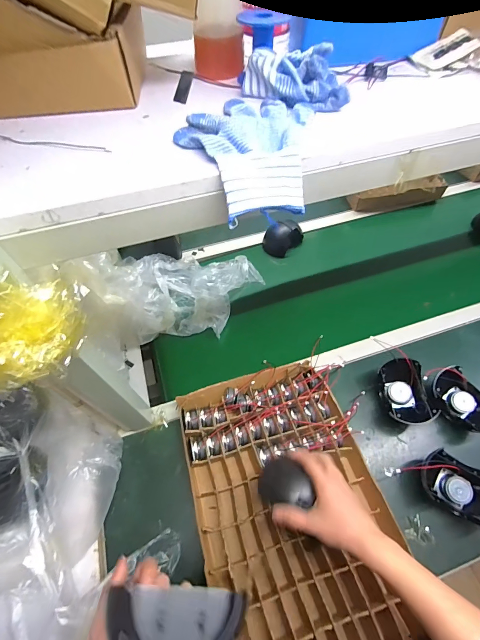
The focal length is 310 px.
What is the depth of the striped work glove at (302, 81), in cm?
35.0
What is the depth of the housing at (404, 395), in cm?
64.1
